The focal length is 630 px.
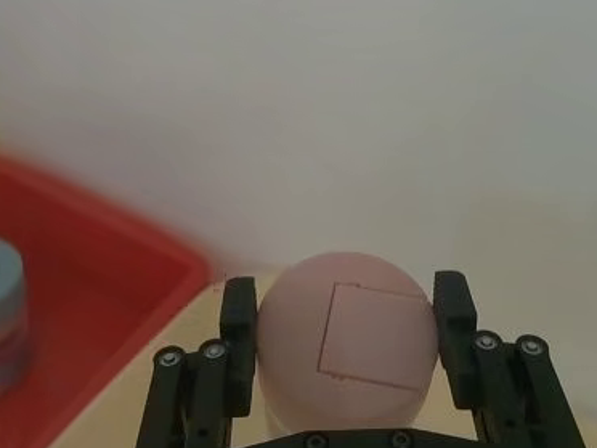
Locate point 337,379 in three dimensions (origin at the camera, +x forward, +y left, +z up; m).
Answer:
(0.157, -0.010, -0.037)

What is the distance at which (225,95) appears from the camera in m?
0.33

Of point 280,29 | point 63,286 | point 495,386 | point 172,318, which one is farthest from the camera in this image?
point 63,286

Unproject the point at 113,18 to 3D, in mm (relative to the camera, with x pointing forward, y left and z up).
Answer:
(334, 100, 111)

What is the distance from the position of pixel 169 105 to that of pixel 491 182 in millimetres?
179

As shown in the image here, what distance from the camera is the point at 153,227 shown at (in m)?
0.38

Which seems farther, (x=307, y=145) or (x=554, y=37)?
(x=307, y=145)

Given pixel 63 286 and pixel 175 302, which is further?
pixel 63 286

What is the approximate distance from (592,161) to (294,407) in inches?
6.51

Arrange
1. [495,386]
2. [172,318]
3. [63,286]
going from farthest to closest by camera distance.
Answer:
[63,286]
[172,318]
[495,386]

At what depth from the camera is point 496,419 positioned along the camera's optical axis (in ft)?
0.44

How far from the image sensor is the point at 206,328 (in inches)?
13.71

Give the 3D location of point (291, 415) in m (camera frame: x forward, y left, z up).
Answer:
(0.165, 0.002, -0.048)

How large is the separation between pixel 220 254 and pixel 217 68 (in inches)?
4.74

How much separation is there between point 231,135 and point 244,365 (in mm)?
209

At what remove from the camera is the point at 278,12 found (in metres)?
0.29

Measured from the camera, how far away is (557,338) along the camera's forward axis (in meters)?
0.31

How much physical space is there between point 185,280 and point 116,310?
0.246ft

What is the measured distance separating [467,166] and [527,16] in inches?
2.93

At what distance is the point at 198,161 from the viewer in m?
0.36

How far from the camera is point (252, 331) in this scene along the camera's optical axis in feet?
0.52

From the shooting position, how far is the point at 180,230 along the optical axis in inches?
15.55
